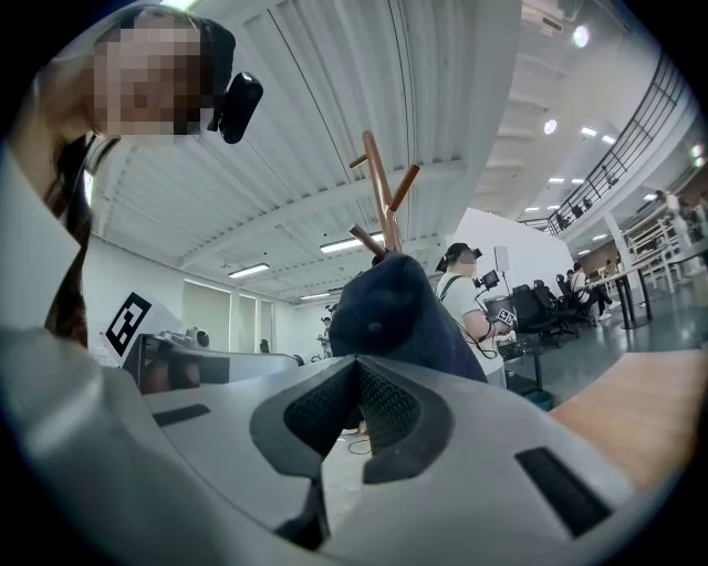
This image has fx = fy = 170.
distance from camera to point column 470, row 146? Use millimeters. Depth: 1294 mm.
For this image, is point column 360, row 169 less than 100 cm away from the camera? no
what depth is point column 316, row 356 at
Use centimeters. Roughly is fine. 527 cm, roughly.
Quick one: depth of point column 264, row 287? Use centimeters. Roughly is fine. 540 cm, roughly.
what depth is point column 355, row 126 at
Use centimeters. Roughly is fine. It's about 128 cm away.
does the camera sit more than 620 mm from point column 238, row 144 yes
